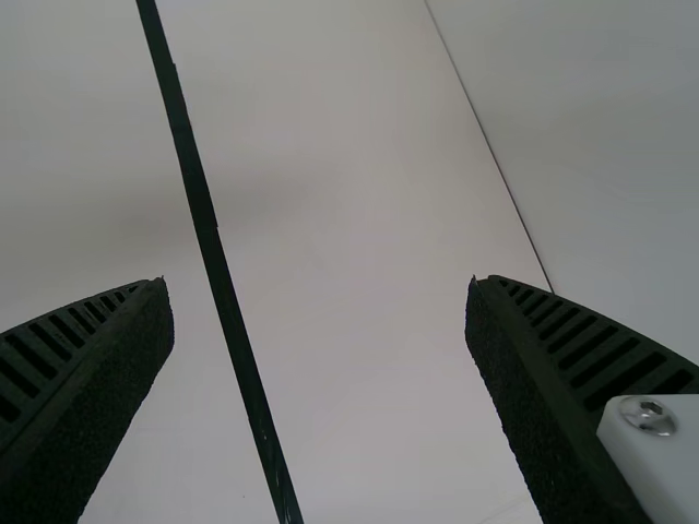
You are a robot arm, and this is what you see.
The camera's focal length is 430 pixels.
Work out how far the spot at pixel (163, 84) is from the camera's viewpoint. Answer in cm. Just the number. 41.2
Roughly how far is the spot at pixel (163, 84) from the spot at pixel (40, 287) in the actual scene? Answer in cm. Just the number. 21.6
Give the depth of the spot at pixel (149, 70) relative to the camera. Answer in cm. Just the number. 41.3
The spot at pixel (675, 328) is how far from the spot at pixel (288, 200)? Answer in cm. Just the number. 33.9
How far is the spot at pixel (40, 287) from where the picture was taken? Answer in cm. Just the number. 34.1
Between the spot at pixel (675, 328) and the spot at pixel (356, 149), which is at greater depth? spot at pixel (356, 149)
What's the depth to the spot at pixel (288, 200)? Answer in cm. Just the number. 40.6
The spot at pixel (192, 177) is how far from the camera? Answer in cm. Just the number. 39.2
